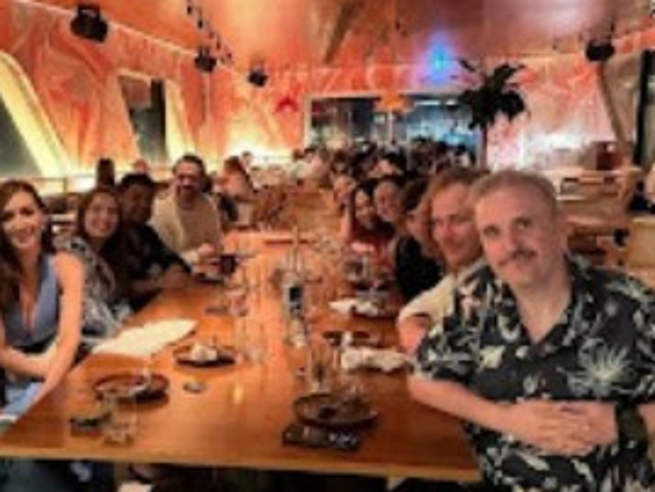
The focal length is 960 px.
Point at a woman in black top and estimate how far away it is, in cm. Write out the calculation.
Pixel: (415, 247)
Edge pixels: (412, 181), (415, 295)
Apparent size = sqrt((415 - 412)^2 + (295 - 181)^2) = 114 px
True size ≈ 46.0 cm
Depth = focal length * true size / apparent size = 960 * 46.0 / 114 = 387.4 cm
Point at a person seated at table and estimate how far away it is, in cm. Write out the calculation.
Pixel: (25, 295)
Edge pixels: (13, 181), (37, 398)
Apparent size = sqrt((37 - 13)^2 + (398 - 181)^2) = 218 px
True size ≈ 72.9 cm
Depth = focal length * true size / apparent size = 960 * 72.9 / 218 = 321.0 cm
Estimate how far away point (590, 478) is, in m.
2.026
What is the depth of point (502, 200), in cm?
199.7
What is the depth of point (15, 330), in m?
3.206
